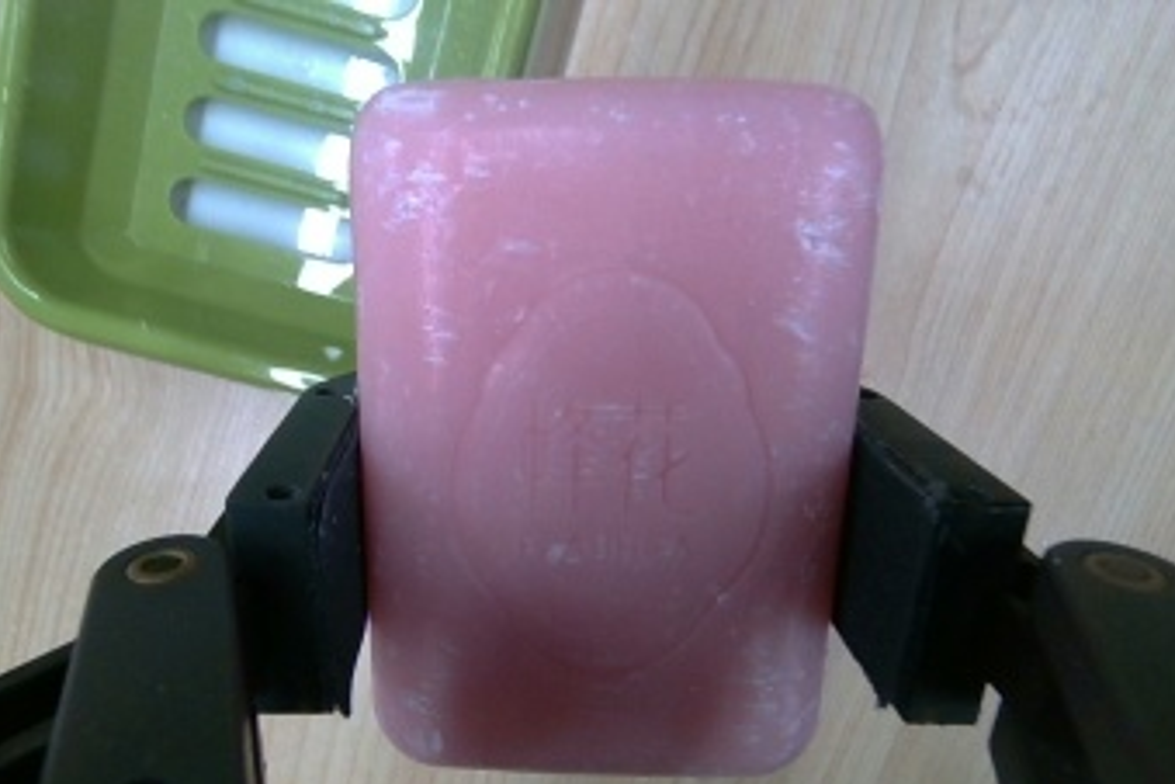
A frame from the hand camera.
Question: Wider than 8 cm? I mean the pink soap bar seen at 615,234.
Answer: no

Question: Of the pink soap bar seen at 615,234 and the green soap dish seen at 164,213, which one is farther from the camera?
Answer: the green soap dish

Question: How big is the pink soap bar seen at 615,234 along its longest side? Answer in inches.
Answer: 2.7 in

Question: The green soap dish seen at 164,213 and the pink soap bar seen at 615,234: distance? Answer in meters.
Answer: 0.134 m

